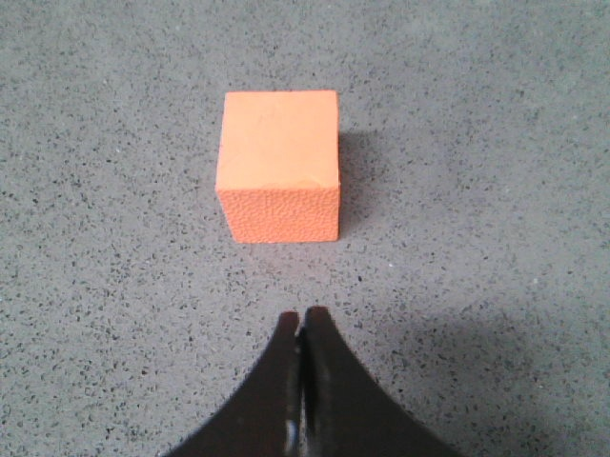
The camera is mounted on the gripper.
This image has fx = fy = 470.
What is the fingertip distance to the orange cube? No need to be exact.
The distance from the fingertips to the orange cube is 0.12 m.
